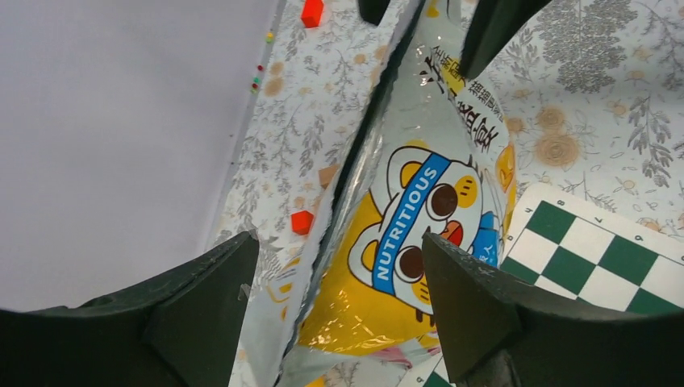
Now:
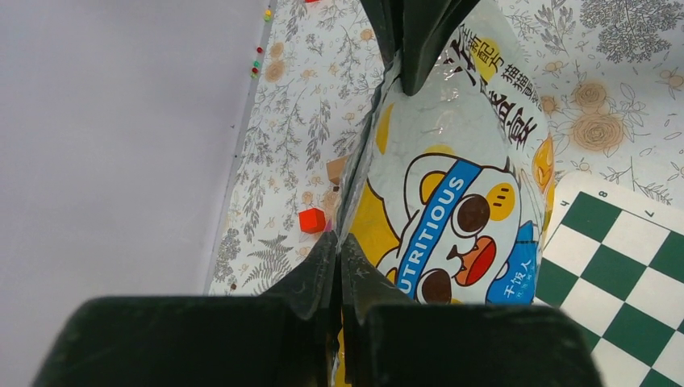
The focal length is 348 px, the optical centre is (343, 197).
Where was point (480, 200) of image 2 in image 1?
[449, 189]
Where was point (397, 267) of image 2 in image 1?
[378, 240]
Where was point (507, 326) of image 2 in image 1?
on the gripper
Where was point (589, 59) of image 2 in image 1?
[550, 88]
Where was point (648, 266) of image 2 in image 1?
[597, 265]
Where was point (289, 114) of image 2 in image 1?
[286, 126]
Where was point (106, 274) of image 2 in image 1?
[105, 263]
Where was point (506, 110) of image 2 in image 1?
[473, 119]
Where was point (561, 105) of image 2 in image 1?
[527, 126]
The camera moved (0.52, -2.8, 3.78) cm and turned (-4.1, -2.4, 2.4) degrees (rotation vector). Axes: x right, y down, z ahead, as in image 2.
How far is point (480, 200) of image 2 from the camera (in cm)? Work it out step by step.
Match in image 1: (449, 189)
Lens distortion: small
With the camera's turn undone = (449, 189) rotated by (4.1, 2.4, -2.4) degrees = (465, 159)
Parallax in y = 159 − 200 = -41 px
Pixels from centre = 159 − 197 = -38 px
Depth = (focal length × move down − pixels from centre × move ahead) ÷ parallax = (348 × (-2.8) − (-38) × 3.78) ÷ (-41) = (-974.4 − (-143.64)) ÷ (-41) = -830.76 ÷ (-41) = 20.3 cm
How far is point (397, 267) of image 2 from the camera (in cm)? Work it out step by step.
Match in image 1: (378, 240)
Lens distortion: small
With the camera's turn undone = (378, 240) rotated by (4.1, 2.4, -2.4) degrees = (394, 213)
Parallax in y = 213 − 267 = -54 px
Pixels from centre = 213 − 197 = 16 px
Depth = (focal length × move down − pixels from centre × move ahead) ÷ parallax = (348 × (-2.8) − 16 × 3.78) ÷ (-54) = (-974.4 − 60.48) ÷ (-54) = -1034.88 ÷ (-54) = 19.2 cm
